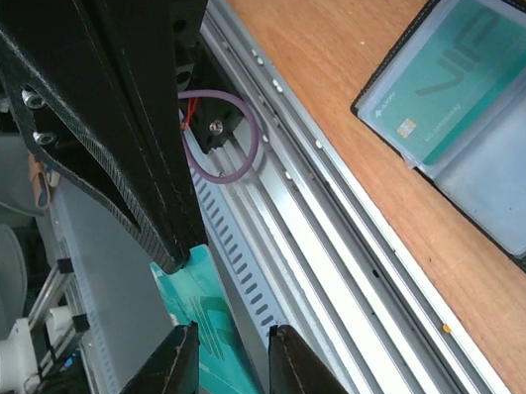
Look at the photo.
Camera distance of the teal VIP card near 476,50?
21.7 cm from the camera.
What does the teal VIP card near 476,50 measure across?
About 5.5 cm across.
